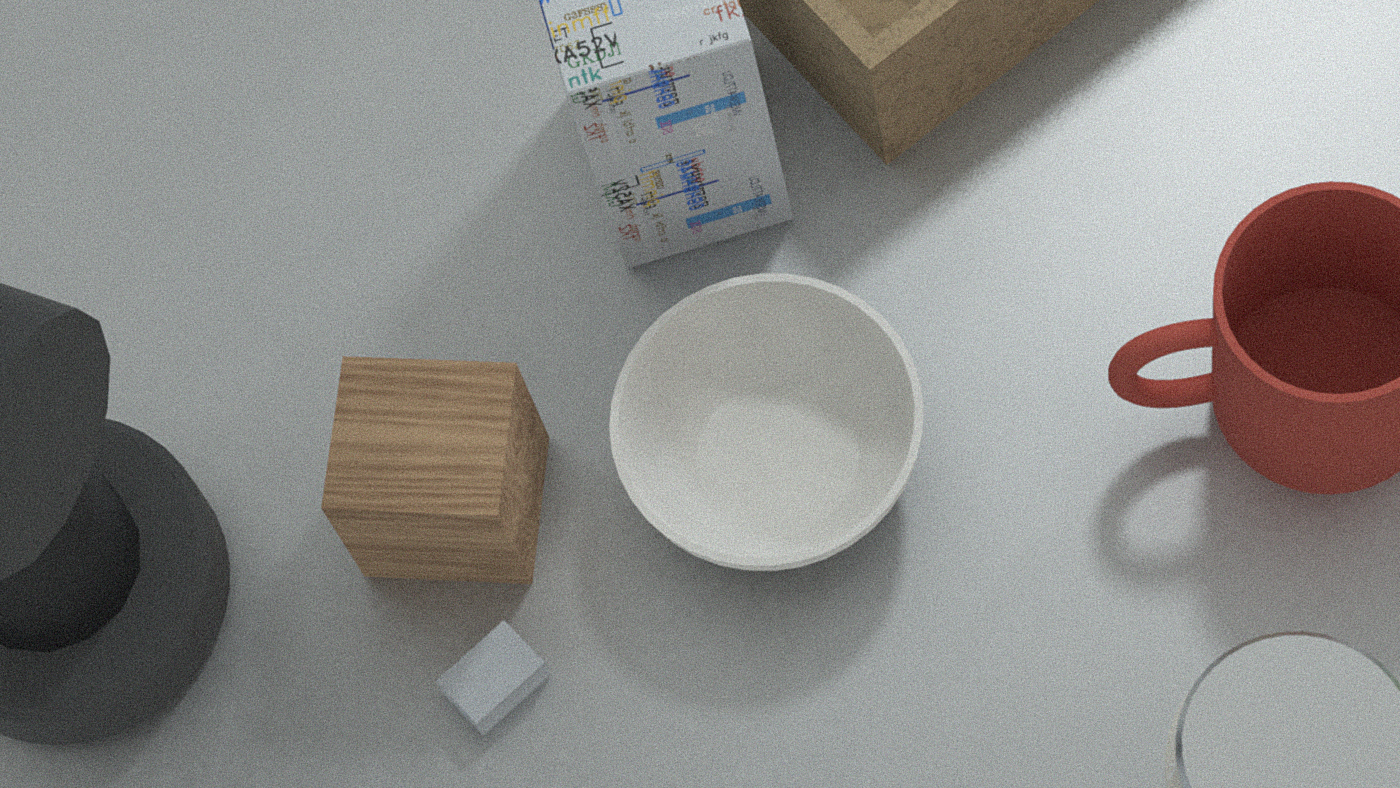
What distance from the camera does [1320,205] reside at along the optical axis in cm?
118.6

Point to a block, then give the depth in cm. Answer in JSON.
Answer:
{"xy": [493, 677], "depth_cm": 122.0}

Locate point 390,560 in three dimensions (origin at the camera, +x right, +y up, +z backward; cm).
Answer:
(-10.9, -5.9, -123.7)

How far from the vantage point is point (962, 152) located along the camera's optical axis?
1.291 metres

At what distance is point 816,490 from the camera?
1243mm

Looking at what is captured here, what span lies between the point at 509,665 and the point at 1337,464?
29.2cm

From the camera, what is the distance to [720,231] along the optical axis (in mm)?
1282

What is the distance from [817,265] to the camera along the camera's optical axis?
128.1 cm

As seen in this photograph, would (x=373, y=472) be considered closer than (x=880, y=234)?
Yes

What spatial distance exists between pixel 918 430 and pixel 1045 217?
0.381 feet

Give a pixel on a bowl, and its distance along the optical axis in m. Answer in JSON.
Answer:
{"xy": [767, 421], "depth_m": 1.255}

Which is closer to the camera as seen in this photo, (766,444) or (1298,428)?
(1298,428)

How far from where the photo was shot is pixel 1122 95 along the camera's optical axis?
4.238 ft

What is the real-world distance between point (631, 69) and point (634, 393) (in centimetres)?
12.9

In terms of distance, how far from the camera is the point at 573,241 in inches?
51.07

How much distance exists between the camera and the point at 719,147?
122.4cm

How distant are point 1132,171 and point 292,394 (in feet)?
1.040

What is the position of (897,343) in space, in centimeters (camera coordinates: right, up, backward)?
(6.8, 1.7, -121.9)
